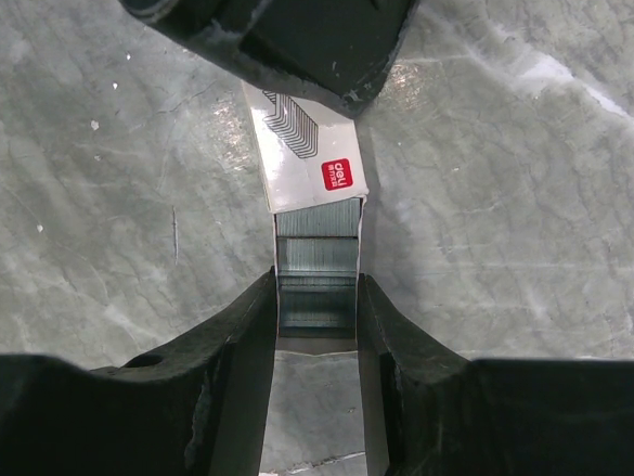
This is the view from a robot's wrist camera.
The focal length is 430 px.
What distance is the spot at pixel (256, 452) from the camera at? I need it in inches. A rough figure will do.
4 in
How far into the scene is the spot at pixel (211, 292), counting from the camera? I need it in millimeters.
158 mm
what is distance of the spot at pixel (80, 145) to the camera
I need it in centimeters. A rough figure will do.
15 cm
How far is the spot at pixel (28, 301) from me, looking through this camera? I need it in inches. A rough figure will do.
7 in
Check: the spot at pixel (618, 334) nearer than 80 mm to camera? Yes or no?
No
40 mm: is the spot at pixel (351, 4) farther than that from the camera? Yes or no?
Yes
